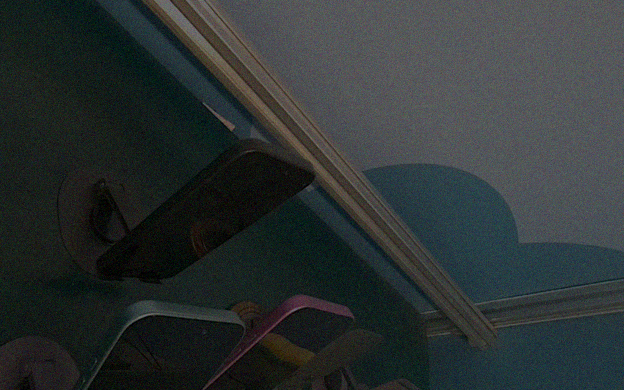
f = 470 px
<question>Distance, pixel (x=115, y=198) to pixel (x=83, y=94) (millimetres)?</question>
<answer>Approximately 88 millimeters</answer>
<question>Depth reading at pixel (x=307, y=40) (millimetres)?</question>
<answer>Approximately 460 millimeters</answer>
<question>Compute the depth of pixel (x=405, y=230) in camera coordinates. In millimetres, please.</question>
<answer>Approximately 620 millimeters</answer>
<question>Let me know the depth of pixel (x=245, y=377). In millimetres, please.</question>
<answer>Approximately 264 millimeters</answer>
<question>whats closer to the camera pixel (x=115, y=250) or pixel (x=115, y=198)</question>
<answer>Pixel (x=115, y=250)</answer>
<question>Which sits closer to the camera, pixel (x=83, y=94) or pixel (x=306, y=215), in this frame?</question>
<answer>Pixel (x=83, y=94)</answer>
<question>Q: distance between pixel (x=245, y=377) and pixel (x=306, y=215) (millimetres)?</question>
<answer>Approximately 354 millimeters</answer>
